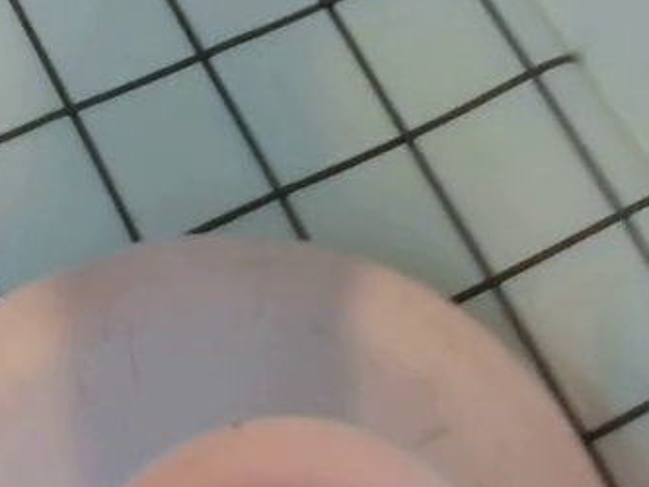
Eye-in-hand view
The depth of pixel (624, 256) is thirty-three centimetres.
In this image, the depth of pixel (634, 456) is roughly thirty centimetres.
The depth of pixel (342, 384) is thirty centimetres.
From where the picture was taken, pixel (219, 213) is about thirty-two centimetres away.
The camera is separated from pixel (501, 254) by thirty-two centimetres.
